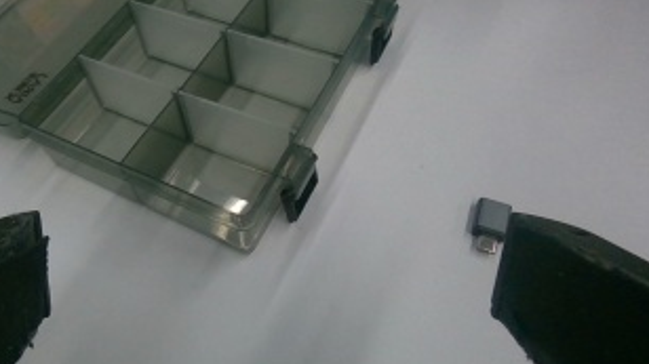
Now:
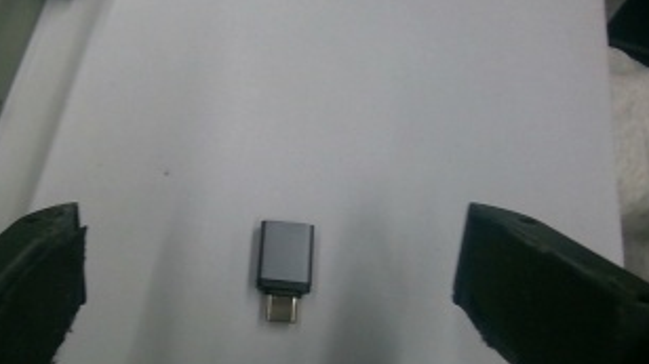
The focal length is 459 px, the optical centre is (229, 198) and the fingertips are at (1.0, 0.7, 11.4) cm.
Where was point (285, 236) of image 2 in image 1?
[494, 208]
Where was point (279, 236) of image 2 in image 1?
[490, 207]
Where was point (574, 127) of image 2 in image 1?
out of view
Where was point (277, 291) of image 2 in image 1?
[486, 234]
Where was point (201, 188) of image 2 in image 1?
[441, 176]
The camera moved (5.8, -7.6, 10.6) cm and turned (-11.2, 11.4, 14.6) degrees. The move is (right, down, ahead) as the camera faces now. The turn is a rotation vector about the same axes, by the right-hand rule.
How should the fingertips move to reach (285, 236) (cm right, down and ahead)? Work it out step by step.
In image 1: (494, 208)
Lens distortion: small
Corrected for the turn = (494, 208) rotated by (11.2, -11.4, -14.6) degrees = (373, 69)
Parallax in y = 69 - 236 = -167 px
Pixels from centre = 69 - 198 = -129 px
Depth = (focal length * move down - pixels from centre * move ahead) / parallax = (459 * (-7.6) - (-129) * 10.6) / (-167) = (-3488.4 - (-1367.4)) / (-167) = -2121 / (-167) = 12.7 cm
Right of the camera = (x - centre x) * depth / focal length = (285 - 229) * 12.7 / 459 = 1.5 cm
Down from the camera = (y - centre y) * depth / focal length = (236 - 198) * 12.7 / 459 = 1.1 cm
Offset = (right, down, depth) - fingertips = (1.5, 1.1, 12.7) - (1.0, 0.7, 11.4) = (0.5, 0.4, 1.3) cm
Between the fingers? maybe
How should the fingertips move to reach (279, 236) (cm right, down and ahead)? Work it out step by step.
In image 1: (490, 207)
Lens distortion: small
Corrected for the turn = (490, 207) rotated by (11.2, -11.4, -14.6) degrees = (369, 69)
Parallax in y = 69 - 236 = -167 px
Pixels from centre = 69 - 198 = -129 px
Depth = (focal length * move down - pixels from centre * move ahead) / parallax = (459 * (-7.6) - (-129) * 10.6) / (-167) = (-3488.4 - (-1367.4)) / (-167) = -2121 / (-167) = 12.7 cm
Right of the camera = (x - centre x) * depth / focal length = (279 - 229) * 12.7 / 459 = 1.4 cm
Down from the camera = (y - centre y) * depth / focal length = (236 - 198) * 12.7 / 459 = 1.1 cm
Offset = (right, down, depth) - fingertips = (1.4, 1.1, 12.7) - (1.0, 0.7, 11.4) = (0.4, 0.4, 1.3) cm
Between the fingers? maybe
